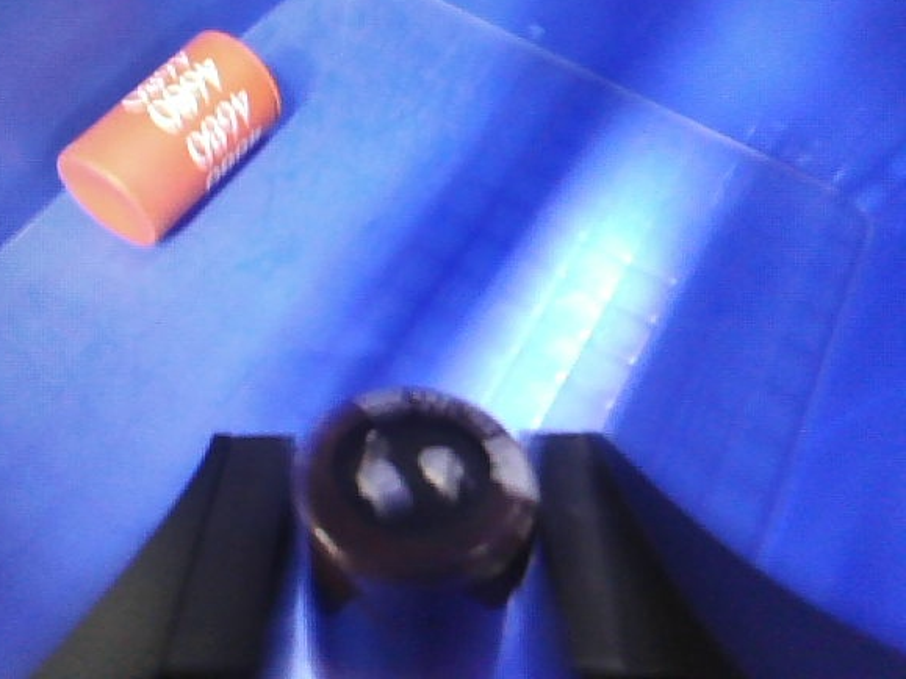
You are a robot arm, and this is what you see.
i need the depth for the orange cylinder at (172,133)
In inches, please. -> 12.2 inches
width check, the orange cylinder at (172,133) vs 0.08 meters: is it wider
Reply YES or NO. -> NO
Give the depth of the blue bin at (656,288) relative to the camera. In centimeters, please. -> 34.2 centimeters
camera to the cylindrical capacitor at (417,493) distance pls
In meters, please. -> 0.092 meters
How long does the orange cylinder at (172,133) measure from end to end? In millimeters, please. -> 93 millimeters
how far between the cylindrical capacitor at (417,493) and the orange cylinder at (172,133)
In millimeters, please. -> 250 millimeters
